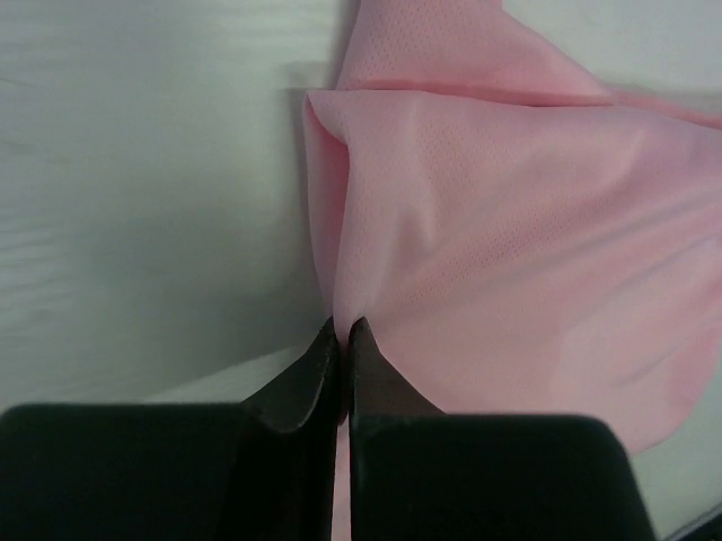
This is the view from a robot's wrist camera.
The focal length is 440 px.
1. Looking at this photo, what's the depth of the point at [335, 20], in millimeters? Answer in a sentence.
From the viewpoint of this photo, the point at [335, 20] is 109 mm away.
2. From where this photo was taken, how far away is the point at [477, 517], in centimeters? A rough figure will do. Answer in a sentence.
The z-distance from the camera to the point at [477, 517] is 3 cm.
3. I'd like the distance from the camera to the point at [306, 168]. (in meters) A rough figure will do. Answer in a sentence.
The point at [306, 168] is at a depth of 0.12 m.
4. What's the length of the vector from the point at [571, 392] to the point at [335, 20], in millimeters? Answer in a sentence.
The estimated distance from the point at [335, 20] to the point at [571, 392] is 204 mm.
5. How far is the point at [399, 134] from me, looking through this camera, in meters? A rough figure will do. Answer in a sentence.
The distance from the camera to the point at [399, 134] is 0.12 m.
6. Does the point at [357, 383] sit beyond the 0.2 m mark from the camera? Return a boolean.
false
